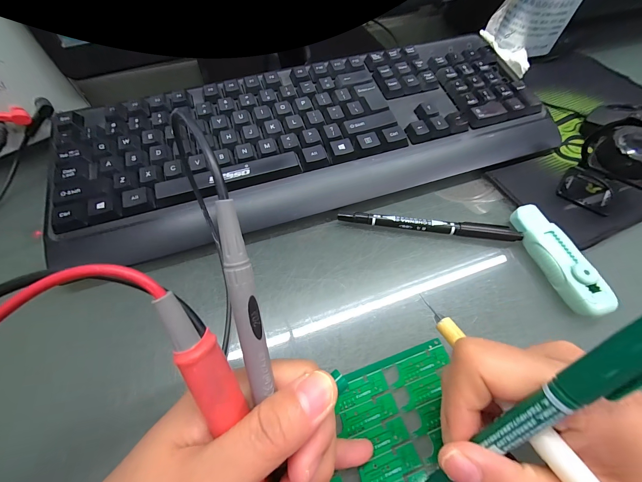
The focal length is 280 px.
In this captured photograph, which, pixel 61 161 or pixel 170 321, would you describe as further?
pixel 61 161

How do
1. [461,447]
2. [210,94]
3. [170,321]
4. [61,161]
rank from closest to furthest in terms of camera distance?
[170,321], [461,447], [61,161], [210,94]

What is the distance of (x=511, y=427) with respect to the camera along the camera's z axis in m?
0.104

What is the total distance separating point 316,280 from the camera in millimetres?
208

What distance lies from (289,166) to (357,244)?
0.084 m

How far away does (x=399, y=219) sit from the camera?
8.77 inches

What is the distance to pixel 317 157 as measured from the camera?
229mm

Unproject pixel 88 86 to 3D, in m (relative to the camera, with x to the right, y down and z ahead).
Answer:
(-0.257, -0.171, 0.309)

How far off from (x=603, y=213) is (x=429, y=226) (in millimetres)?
149

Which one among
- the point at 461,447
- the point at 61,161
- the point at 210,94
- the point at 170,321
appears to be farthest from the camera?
the point at 210,94

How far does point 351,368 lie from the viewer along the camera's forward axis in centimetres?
17.7

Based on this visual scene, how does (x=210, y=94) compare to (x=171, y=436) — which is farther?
(x=210, y=94)

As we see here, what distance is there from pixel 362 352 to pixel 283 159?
0.158 meters

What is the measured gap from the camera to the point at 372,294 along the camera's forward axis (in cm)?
20.1

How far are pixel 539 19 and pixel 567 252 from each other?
26.9cm

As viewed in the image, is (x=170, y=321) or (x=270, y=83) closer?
(x=170, y=321)

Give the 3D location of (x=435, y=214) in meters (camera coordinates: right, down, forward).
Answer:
(0.099, -0.023, 0.240)

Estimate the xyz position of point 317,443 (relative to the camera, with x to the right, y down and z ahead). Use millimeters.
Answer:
(-1, 77, 106)

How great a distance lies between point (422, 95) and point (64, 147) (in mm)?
316

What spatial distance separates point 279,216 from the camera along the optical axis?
225 millimetres

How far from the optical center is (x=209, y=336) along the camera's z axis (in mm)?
98

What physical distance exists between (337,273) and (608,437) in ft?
0.492

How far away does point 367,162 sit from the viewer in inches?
9.37
